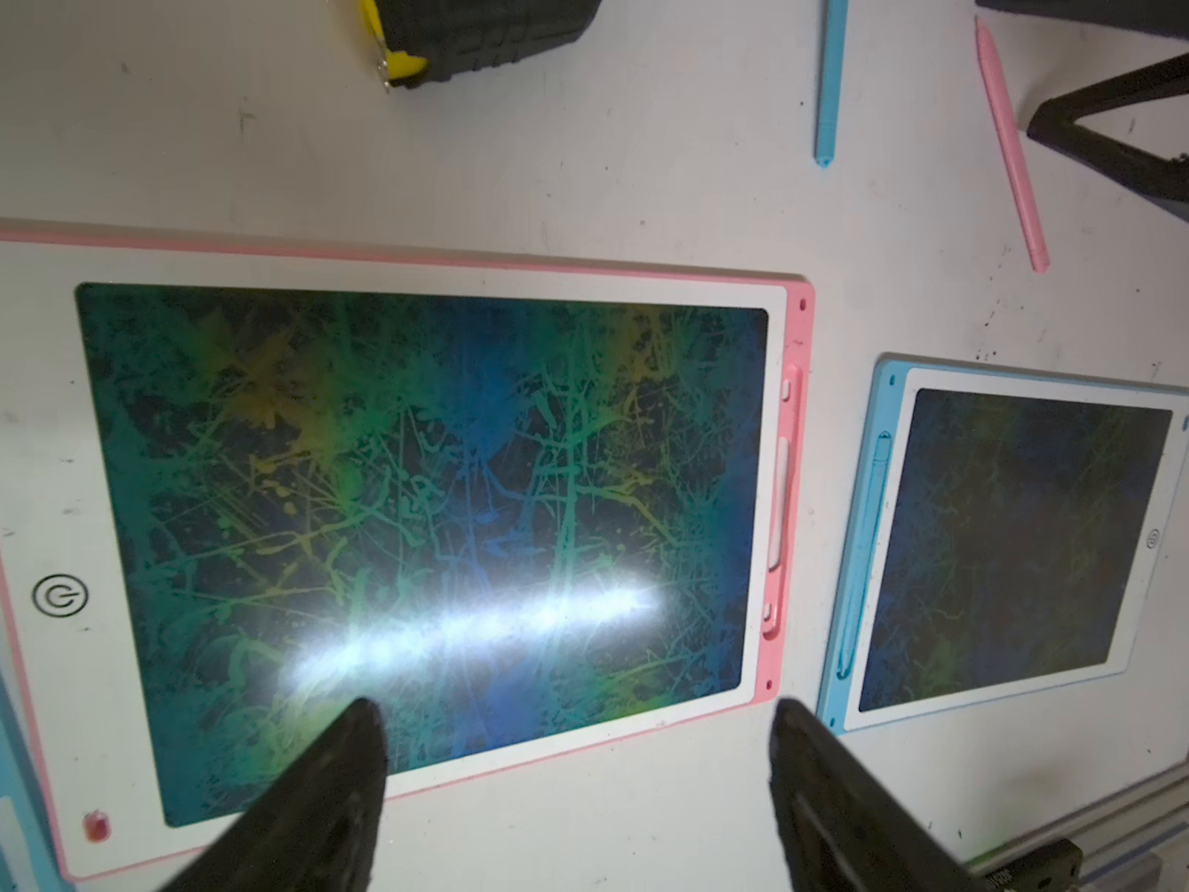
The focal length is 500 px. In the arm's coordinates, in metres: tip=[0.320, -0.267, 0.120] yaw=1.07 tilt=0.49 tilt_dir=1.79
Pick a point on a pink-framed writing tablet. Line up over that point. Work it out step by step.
Pink-framed writing tablet: at (406, 501)
Going straight down, the gripper lands at: (477, 543)
Offset right in the image ≈ -0.024 m
Offset up in the image ≈ 0.017 m
Image right, in the arm's axes = (cos(yaw), sin(yaw)) = (cos(1.07), sin(1.07)) = (0.480, 0.877)
Image up, in the arm's axes = (-sin(yaw), cos(yaw)) = (-0.877, 0.480)
Move = offset right × image right + offset up × image up = -0.024 × (0.480, 0.877) + 0.017 × (-0.877, 0.480) = (-0.026, -0.013) m
Target = tip + move = (0.320, -0.267) + (-0.026, -0.013) = (0.294, -0.280) m
Distance to move = √((-0.026)² + (-0.013)²) = 0.029 m
Lined up already (within 0.02 m)? 0.029 ≥ 0.02, so no
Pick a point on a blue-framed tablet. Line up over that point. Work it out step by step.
Blue-framed tablet: at (1009, 540)
Going straight down, the gripper lands at: (477, 543)
Offset right in the image ≈ 0.309 m
Offset up in the image ≈ -0.035 m
Image right, in the arm's axes = (cos(yaw), sin(yaw)) = (cos(1.07), sin(1.07)) = (0.480, 0.877)
Image up, in the arm's axes = (-sin(yaw), cos(yaw)) = (-0.877, 0.480)
Move = offset right × image right + offset up × image up = 0.309 × (0.480, 0.877) + (-0.035) × (-0.877, 0.480) = (0.179, 0.254) m
Target = tip + move = (0.320, -0.267) + (0.179, 0.254) = (0.499, -0.013) m
Distance to move = √(0.179² + 0.254²) = 0.311 m
Lined up already (within 0.02 m)? 0.311 ≥ 0.02, so no
